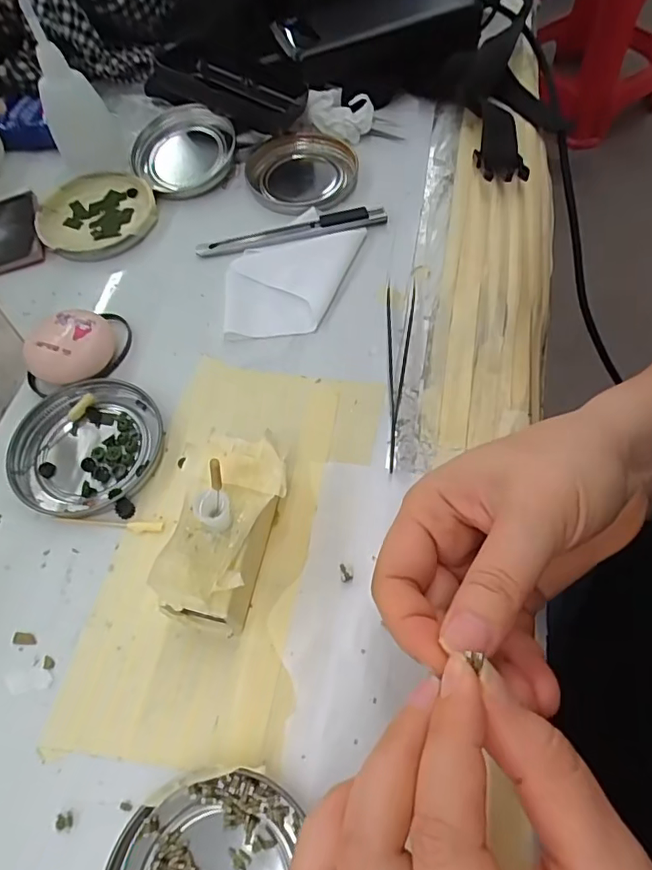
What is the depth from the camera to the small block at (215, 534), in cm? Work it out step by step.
Edge pixels: (263, 437), (204, 628)
Physical size parallel to the image plane ≈ 8.9 cm
Size in pixels = √((263 − 204)² + (628 − 437)²) = 200 px
Focal length ≈ 540 px
Depth = focal length × physical size ÷ size in pixels = 540 × 8.9 ÷ 200 = 24.0 cm
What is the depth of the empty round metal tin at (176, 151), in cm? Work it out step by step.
Edge pixels: (131, 151), (235, 151)
Physical size parallel to the image plane ≈ 7.5 cm
Size in pixels = 235 − 131 = 104 px
Depth = focal length × physical size ÷ size in pixels = 540 × 7.5 ÷ 104 = 38.9 cm
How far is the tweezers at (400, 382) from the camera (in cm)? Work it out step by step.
Edge pixels: (390, 285), (390, 474)
Physical size parallel to the image plane ≈ 10.7 cm
Size in pixels = 474 − 285 = 189 px
Depth = focal length × physical size ÷ size in pixels = 540 × 10.7 ÷ 189 = 30.6 cm
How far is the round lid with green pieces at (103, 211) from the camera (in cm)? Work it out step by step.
Edge pixels: (35, 217), (157, 217)
Physical size parallel to the image plane ≈ 8.5 cm
Size in pixels = 157 − 35 = 122 px
Depth = focal length × physical size ÷ size in pixels = 540 × 8.5 ÷ 122 = 37.6 cm
